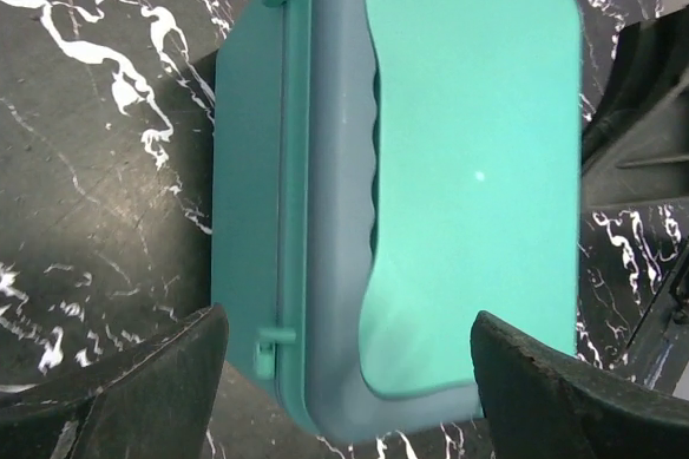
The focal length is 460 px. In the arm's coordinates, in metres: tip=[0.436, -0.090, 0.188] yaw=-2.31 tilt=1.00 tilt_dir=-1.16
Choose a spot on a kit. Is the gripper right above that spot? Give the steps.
Kit: at (454, 185)
Where the gripper would land: (321, 314)
Gap right in the image ≈ 0.058 m
Gap up in the image ≈ 0.049 m
Image right, in the arm's axes = (cos(yaw), sin(yaw)) = (cos(-2.31), sin(-2.31)) = (-0.674, -0.739)
Image up, in the arm's axes = (-sin(yaw), cos(yaw)) = (0.739, -0.674)
Move = gap right × image right + gap up × image up = 0.058 × (-0.674, -0.739) + 0.049 × (0.739, -0.674) = (-0.003, -0.076) m
Goal = tip + move = (0.436, -0.090) + (-0.003, -0.076) = (0.433, -0.166) m
Length of the move = √((-0.003)² + (-0.076)²) = 0.076 m
Lined up (within 0.02 m)? 0.076 ≥ 0.02, so no
